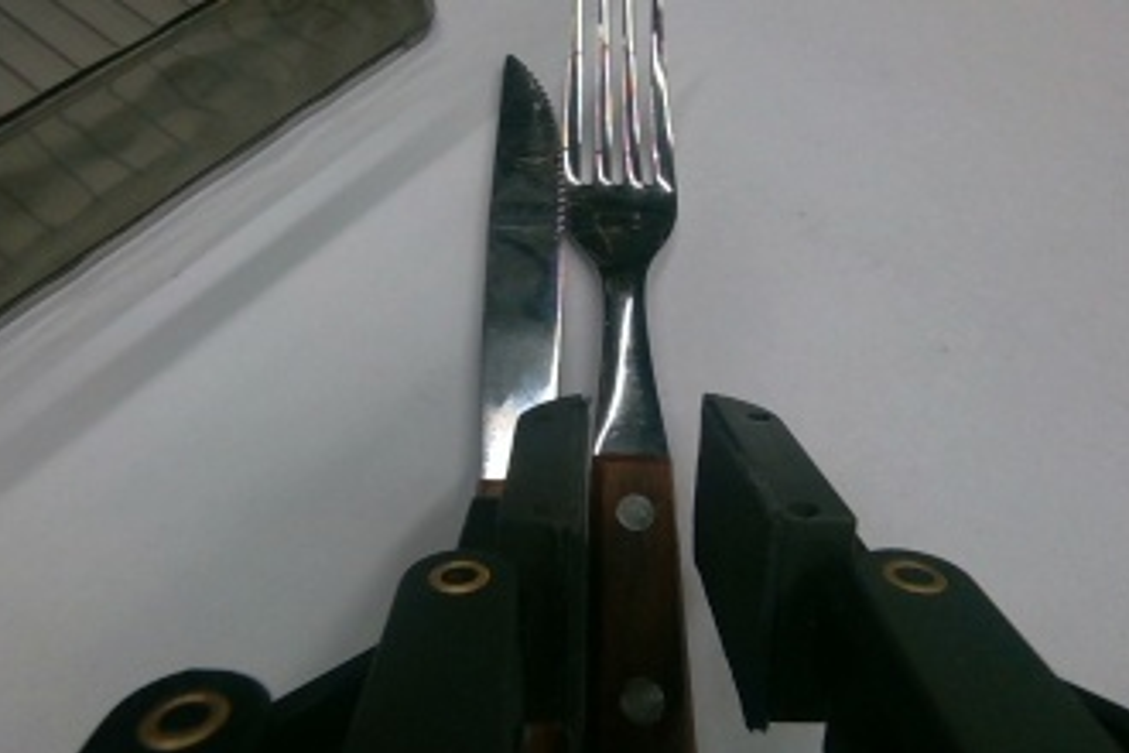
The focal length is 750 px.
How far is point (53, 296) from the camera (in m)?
0.143
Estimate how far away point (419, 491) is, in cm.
12.4
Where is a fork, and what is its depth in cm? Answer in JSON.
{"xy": [627, 224], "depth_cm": 14.8}
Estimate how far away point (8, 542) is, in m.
0.120
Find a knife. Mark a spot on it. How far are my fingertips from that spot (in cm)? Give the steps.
Where the fingertips would meet: pixel (638, 459), depth ≈ 11.4 cm
Knife: pixel (525, 258), depth ≈ 14.4 cm
Ahead = object depth − fingertip depth = 14.4 − 11.4 = 3.0 cm
Right of the fingertips ≈ -1.9 cm
Down from the fingertips ≈ -3.7 cm
Distance = √(ahead² + right² + down²) = √(3.0² + (-1.9)² + (-3.7)²) = 5.1 cm
